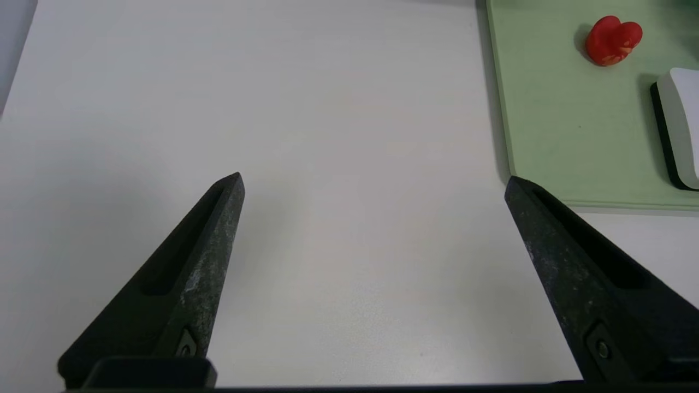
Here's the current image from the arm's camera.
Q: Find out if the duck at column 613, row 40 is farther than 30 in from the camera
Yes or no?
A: no
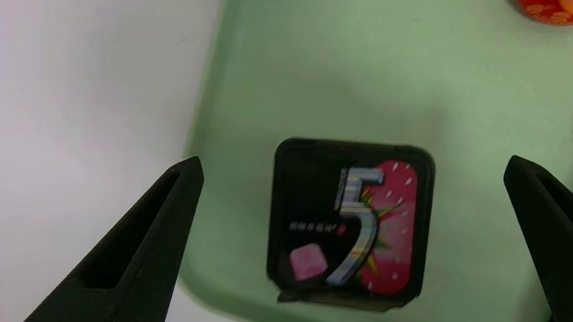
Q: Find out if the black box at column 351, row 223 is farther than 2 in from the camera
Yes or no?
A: yes
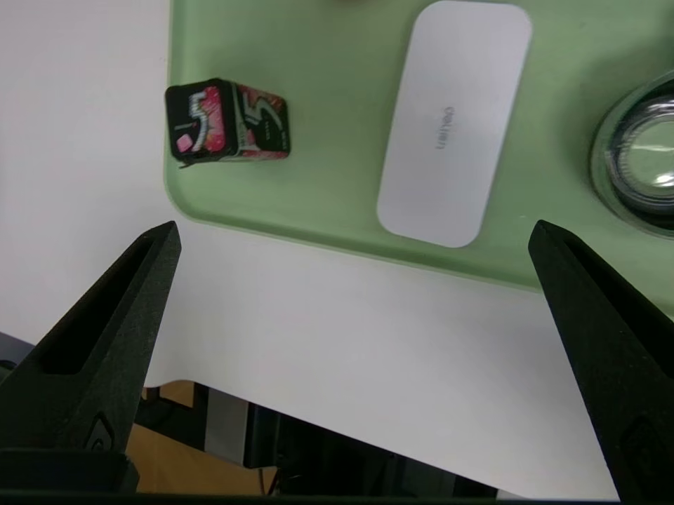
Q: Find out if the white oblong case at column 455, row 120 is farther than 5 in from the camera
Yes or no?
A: yes
